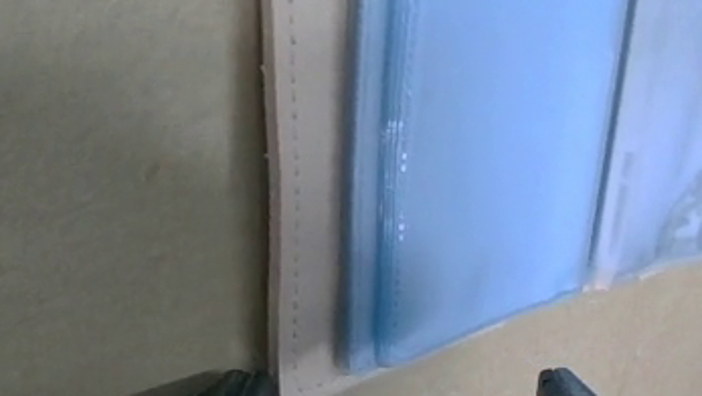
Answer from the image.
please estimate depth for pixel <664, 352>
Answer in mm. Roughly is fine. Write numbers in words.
two hundred forty-two millimetres
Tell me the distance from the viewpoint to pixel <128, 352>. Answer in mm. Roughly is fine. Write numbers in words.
one hundred thirty-nine millimetres
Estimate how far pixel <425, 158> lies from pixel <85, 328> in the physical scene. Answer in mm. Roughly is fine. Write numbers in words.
sixty-two millimetres
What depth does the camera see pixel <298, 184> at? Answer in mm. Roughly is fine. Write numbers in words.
one hundred forty-eight millimetres
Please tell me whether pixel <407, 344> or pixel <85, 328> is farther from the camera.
pixel <407, 344>
